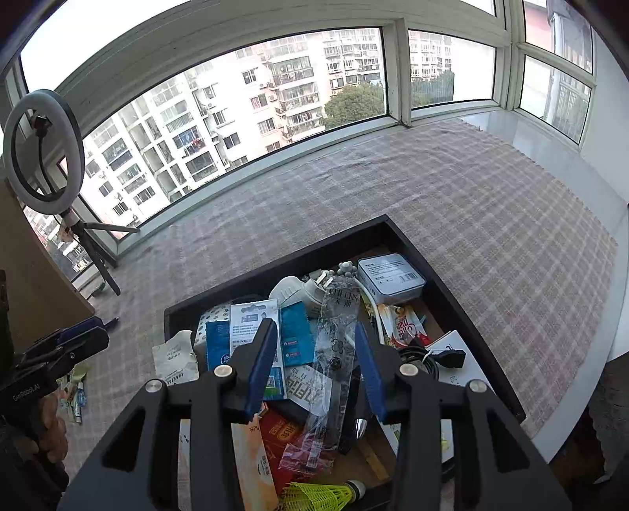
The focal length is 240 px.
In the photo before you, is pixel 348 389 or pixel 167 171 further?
pixel 167 171

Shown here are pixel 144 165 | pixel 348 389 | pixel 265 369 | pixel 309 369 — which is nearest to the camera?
pixel 265 369

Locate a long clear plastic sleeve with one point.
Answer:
(330,354)

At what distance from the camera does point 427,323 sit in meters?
0.27

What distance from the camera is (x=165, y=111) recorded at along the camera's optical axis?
1.189 feet

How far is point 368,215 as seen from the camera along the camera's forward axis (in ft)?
1.30

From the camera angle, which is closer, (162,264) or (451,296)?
(451,296)

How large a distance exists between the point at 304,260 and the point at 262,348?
22.6cm

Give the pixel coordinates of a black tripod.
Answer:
(92, 251)

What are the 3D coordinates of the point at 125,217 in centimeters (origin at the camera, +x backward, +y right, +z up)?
(-46.0, -47.2, 11.2)

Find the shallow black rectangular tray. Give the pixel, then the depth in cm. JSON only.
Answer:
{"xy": [275, 267], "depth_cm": 30.6}

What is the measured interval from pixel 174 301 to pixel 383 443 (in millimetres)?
374

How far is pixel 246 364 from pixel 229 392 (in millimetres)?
13

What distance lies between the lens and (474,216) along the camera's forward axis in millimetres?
355

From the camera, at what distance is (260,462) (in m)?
0.16

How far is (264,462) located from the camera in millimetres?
157

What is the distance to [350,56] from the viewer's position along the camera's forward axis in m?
0.44

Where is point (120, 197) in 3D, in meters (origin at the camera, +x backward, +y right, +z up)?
(-0.425, -0.464, 0.153)

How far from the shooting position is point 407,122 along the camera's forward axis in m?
0.58

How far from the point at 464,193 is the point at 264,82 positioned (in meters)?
0.48

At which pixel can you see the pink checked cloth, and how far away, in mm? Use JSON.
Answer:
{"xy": [491, 216], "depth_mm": 347}
